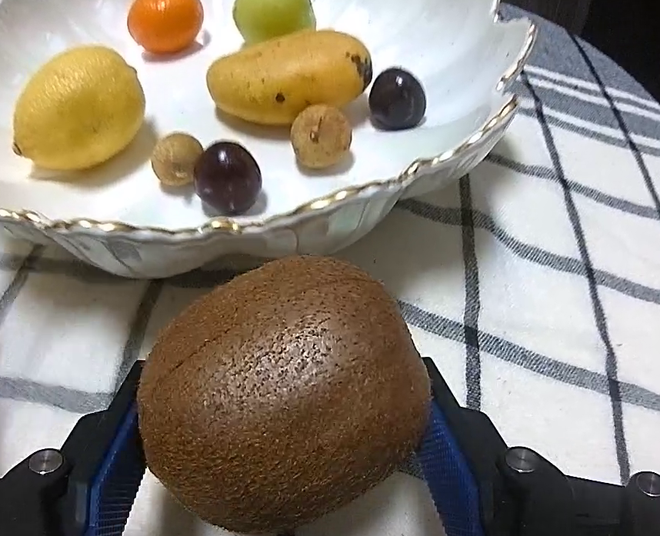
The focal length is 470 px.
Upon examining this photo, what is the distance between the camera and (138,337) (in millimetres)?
162

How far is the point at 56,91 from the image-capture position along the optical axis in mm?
160

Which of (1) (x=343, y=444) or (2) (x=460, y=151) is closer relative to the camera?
(1) (x=343, y=444)

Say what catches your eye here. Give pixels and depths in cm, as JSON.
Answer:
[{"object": "brown kiwi", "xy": [282, 393], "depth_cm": 7.8}]

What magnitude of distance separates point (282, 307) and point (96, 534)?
5.3cm

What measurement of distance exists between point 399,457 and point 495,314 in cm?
9.9

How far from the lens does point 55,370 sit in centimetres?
15.0

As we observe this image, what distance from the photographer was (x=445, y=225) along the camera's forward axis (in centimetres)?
19.6

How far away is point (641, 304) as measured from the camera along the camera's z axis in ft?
0.57

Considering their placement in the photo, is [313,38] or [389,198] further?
[313,38]

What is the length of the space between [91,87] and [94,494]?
0.524ft

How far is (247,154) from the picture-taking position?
174mm

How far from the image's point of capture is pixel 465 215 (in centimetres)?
19.9

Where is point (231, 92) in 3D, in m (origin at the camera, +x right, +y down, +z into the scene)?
(-0.042, -0.077, 0.195)

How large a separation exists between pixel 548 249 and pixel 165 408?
0.553 feet

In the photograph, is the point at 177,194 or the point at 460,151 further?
the point at 177,194

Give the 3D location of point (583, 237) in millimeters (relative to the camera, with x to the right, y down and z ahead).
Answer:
(116, -12, 195)

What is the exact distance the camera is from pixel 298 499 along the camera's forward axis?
7.9cm
